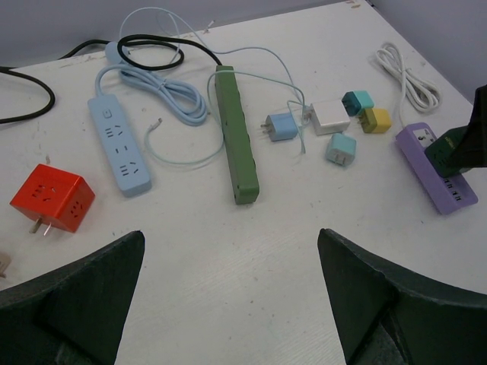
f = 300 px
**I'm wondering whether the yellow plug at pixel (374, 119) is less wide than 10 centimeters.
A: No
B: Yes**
B

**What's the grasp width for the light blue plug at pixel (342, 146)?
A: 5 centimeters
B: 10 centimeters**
A

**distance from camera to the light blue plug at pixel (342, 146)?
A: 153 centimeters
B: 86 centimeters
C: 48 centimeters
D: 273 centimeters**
C

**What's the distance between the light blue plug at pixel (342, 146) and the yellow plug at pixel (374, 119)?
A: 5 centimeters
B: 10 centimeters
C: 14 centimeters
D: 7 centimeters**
B

